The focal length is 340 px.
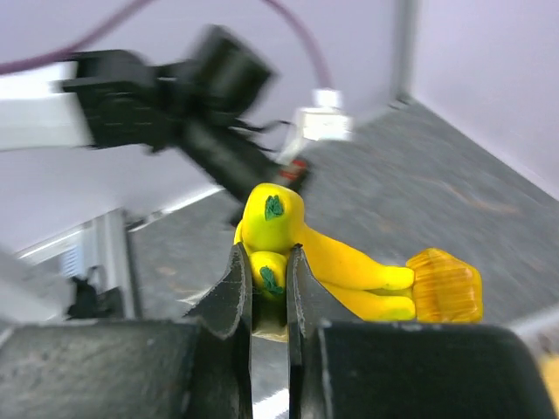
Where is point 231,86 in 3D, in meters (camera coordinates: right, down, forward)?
(-0.039, -0.105, 0.291)

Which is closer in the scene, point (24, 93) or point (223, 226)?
point (24, 93)

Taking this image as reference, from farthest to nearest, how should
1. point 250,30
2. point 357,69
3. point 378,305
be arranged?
point 357,69 > point 250,30 > point 378,305

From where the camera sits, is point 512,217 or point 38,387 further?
point 512,217

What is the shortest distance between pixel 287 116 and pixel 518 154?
18.02 inches

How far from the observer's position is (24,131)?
263mm

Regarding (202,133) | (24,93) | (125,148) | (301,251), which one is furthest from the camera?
(125,148)

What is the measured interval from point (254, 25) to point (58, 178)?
0.480m

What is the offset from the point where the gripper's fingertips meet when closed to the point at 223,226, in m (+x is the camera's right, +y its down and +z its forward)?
(-0.105, 0.011, 0.521)

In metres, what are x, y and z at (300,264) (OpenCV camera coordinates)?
(0.008, 0.019, 0.121)

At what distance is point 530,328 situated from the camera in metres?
0.353

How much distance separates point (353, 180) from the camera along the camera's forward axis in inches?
26.63

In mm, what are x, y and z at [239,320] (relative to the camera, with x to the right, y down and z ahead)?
(-8, 24, 74)

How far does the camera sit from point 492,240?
1.758 ft

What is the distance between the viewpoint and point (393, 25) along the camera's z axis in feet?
2.354

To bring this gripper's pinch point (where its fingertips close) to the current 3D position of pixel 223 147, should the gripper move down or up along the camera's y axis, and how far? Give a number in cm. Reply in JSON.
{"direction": "up", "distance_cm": 7.8}

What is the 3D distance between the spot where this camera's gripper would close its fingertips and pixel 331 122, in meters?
0.190

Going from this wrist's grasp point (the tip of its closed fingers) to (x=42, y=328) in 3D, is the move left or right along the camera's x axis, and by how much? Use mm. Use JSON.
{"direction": "left", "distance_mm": 22}

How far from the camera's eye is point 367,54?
2.434 feet

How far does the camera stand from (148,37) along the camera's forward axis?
563 millimetres

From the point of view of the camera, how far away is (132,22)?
540mm

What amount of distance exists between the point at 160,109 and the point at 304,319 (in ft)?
0.838

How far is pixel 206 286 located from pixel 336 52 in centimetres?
53.7

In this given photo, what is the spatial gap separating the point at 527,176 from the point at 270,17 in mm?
540

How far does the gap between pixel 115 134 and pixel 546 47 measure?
59.3cm

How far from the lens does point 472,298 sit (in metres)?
0.188
